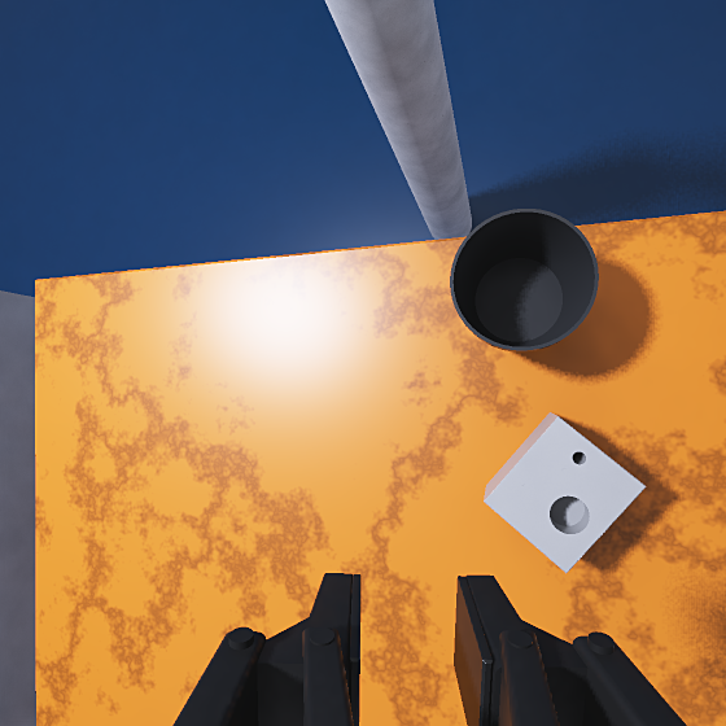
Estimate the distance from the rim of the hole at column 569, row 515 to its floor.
about 2 centimeters
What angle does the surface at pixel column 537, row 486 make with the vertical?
about 90°
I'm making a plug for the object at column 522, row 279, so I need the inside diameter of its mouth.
about 7 centimeters
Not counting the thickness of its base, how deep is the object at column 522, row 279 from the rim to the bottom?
about 7 centimeters
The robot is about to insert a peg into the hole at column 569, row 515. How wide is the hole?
about 2 centimeters
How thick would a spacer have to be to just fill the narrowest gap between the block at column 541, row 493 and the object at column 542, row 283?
about 4 centimeters
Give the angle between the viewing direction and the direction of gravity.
about 14°
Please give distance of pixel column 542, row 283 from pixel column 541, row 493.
about 14 centimeters
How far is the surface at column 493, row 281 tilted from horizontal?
about 0°
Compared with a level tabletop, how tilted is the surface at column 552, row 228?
about 87°
